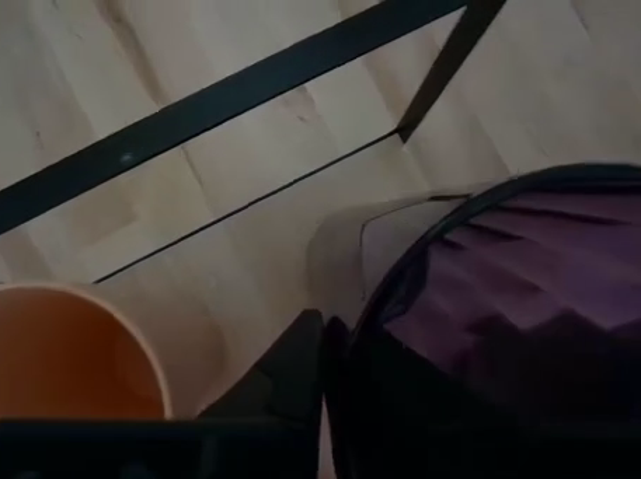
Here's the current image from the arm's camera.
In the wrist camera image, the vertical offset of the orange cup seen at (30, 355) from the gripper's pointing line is 1.3 inches down.
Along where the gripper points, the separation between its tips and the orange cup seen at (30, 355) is 1.7 inches.
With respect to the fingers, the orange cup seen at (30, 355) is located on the left.
